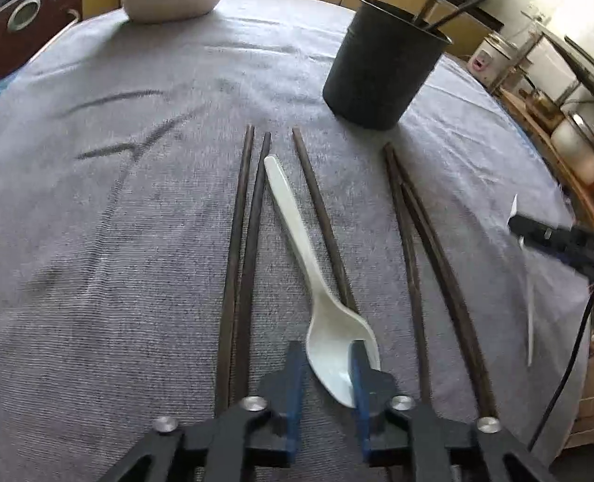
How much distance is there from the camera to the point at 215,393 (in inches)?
4.27

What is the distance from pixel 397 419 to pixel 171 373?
0.311 feet

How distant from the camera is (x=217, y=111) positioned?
0.642 feet

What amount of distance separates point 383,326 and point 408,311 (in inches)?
0.79

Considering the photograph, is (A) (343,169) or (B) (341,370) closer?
(B) (341,370)

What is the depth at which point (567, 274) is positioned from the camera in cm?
22.7

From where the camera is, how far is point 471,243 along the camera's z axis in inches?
7.62

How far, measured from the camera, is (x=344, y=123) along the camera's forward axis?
22.3 cm

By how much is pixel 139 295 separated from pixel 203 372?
0.05 m

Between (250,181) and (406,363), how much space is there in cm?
13.7

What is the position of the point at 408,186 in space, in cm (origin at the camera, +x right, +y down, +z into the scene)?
(8.2, -4.3, 20.1)

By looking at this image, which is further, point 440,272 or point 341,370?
point 440,272

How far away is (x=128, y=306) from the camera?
11.7 centimetres

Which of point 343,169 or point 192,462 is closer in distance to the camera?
point 192,462

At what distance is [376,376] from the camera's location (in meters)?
0.09

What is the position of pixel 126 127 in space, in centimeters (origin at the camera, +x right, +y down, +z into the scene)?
(-12.4, -8.5, 17.1)

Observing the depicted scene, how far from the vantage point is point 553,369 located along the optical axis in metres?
0.16
